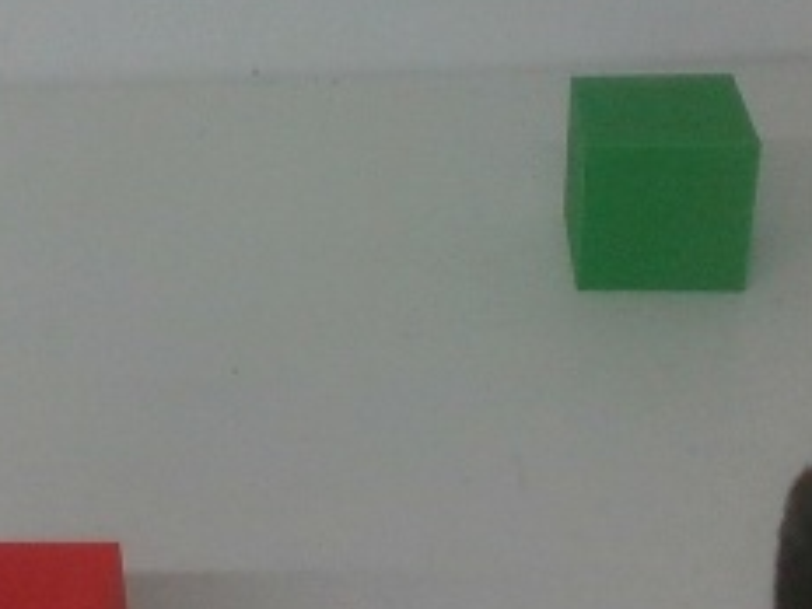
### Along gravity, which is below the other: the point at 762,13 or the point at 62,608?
point at 762,13

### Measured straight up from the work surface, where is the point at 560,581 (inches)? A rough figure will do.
0

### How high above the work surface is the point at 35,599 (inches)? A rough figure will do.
2

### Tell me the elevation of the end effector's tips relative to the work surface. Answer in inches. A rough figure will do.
7

